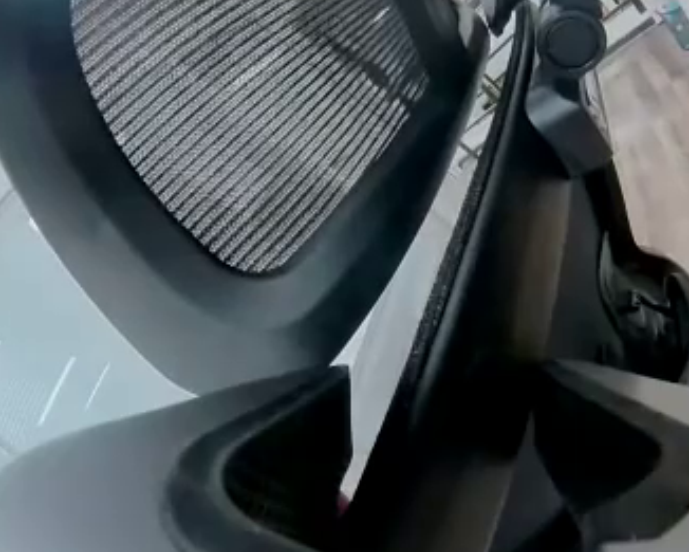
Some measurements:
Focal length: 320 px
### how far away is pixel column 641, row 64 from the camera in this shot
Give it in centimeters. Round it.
95 cm

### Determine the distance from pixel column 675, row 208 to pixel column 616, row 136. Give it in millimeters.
579 mm

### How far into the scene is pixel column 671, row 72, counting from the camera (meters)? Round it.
0.76 m

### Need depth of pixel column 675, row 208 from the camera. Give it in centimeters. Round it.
67 cm

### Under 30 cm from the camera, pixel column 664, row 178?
No

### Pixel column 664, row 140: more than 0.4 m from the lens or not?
Yes

